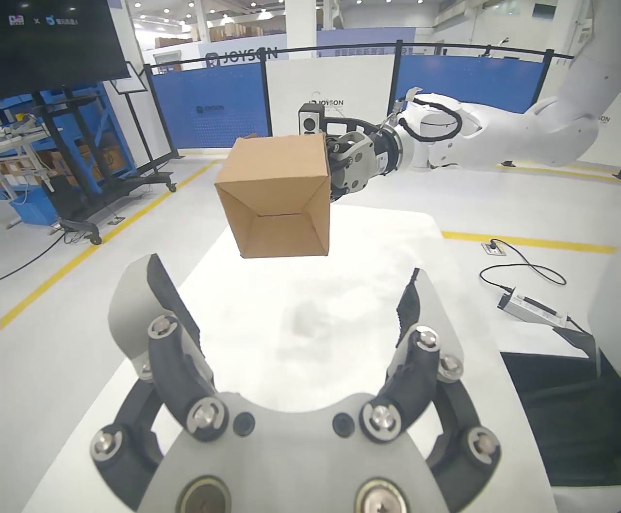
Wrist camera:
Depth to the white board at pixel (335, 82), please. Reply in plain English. Looks like 245 cm.
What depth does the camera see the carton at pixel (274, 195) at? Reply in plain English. I'd estimate 17 cm.
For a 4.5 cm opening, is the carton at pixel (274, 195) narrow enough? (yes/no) no
